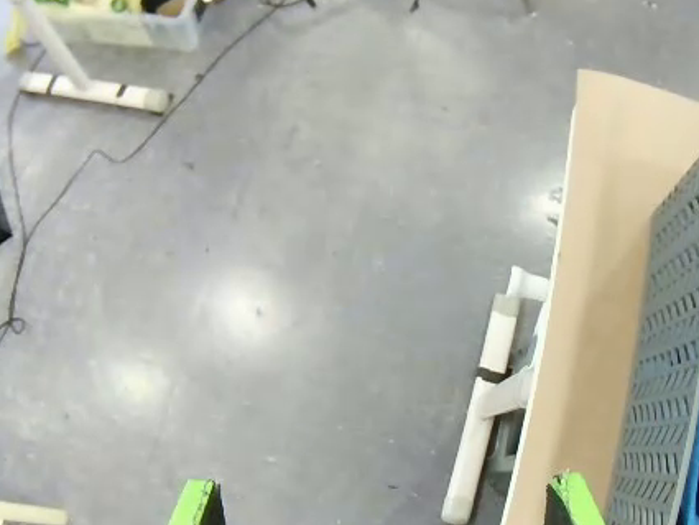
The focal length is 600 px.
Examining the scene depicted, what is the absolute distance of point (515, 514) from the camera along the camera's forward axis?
39.5cm

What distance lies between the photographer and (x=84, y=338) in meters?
1.348

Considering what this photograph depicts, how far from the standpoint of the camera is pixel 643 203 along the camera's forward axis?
1.491 feet

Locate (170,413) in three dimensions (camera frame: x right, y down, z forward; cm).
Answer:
(-40.9, 33.9, 128.6)

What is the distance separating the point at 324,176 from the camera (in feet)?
4.644

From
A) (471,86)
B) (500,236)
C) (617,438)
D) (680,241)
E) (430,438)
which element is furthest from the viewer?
(471,86)

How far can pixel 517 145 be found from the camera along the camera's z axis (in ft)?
4.641

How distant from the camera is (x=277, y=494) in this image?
1.224m

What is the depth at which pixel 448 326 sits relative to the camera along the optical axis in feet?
4.268

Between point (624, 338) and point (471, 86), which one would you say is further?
point (471, 86)

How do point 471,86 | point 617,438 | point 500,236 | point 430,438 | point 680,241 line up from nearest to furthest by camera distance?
point 680,241
point 617,438
point 430,438
point 500,236
point 471,86

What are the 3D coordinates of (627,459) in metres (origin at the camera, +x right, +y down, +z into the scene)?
(0.195, 0.137, 0.373)

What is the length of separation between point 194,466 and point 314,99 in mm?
930

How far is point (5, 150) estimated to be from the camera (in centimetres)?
152.2

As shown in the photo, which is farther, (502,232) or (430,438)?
(502,232)

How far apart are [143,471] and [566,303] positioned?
3.704 feet

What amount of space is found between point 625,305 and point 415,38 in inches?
49.53

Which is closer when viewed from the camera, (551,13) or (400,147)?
(400,147)

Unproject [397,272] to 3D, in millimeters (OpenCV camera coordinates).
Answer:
(107, 22, 1340)

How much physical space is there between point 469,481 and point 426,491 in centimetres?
10.6

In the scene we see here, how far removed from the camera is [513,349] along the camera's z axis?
1.251m

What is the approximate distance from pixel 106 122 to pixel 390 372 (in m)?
1.002

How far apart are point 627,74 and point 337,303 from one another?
100.5 cm
